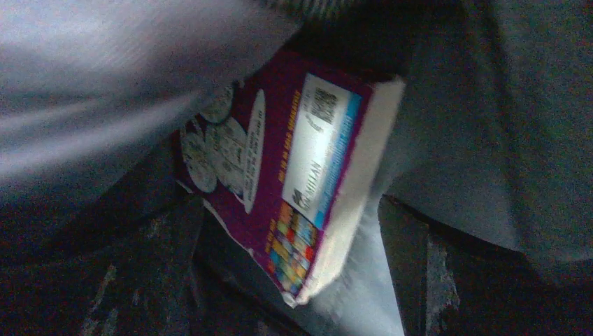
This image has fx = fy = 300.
The gap between the jaw tips and the purple-covered book seen at (294,182) is about 12 millimetres.
